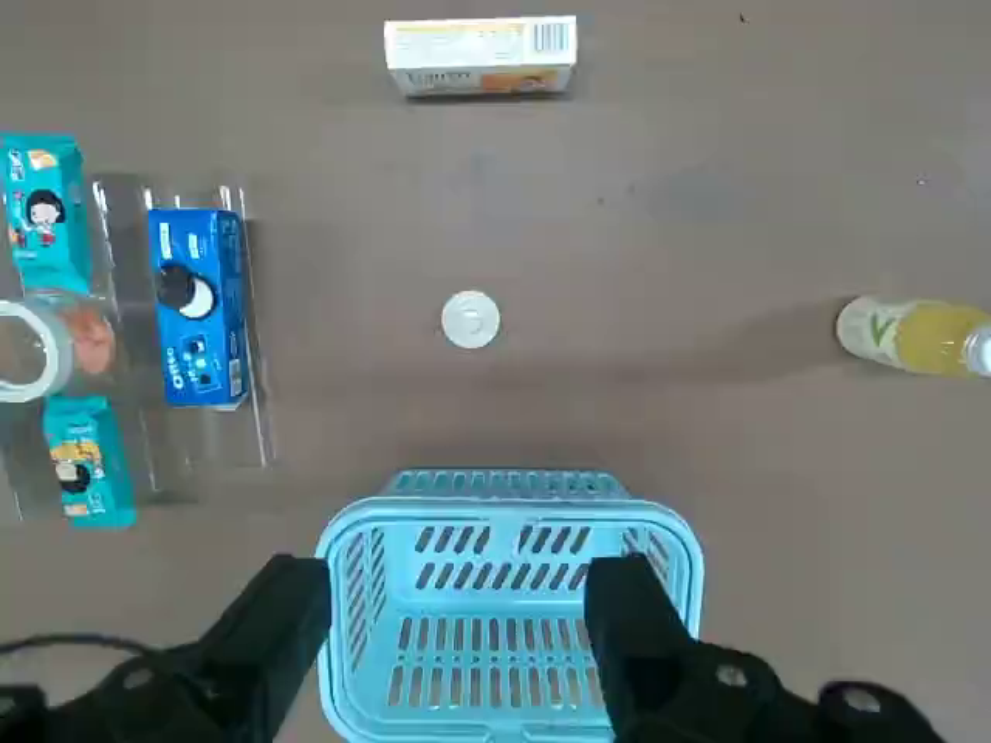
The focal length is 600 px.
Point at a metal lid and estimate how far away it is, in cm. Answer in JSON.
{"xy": [469, 321], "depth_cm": 61.8}
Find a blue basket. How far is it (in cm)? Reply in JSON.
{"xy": [511, 612], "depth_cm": 68.1}
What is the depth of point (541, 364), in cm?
63.8
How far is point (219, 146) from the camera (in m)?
0.587
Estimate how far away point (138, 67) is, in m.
0.572
